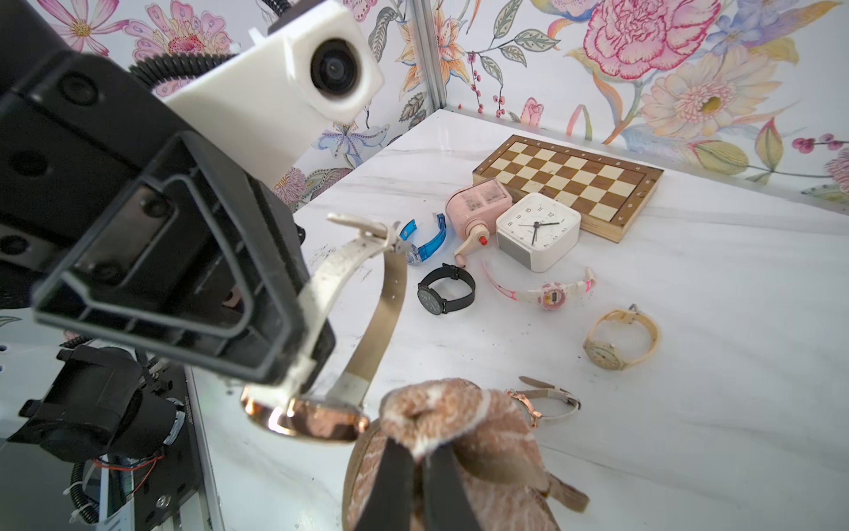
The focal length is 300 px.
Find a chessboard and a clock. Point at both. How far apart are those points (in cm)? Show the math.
Chessboard: pixel (599, 185), depth ≈ 42.3 cm
Clock: pixel (537, 229), depth ≈ 39.4 cm
Difference across the image ≈ 11.8 cm
Depth difference = 42.3 - 39.4 = 2.9 cm
Total distance = sqrt(difference across the image^2 + depth difference^2) = sqrt(11.8^2 + 2.9^2) = 12.2 cm
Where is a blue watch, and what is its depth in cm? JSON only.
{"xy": [420, 253], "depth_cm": 44.4}
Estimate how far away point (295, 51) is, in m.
0.098
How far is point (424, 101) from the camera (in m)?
0.809
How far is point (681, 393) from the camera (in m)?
0.274
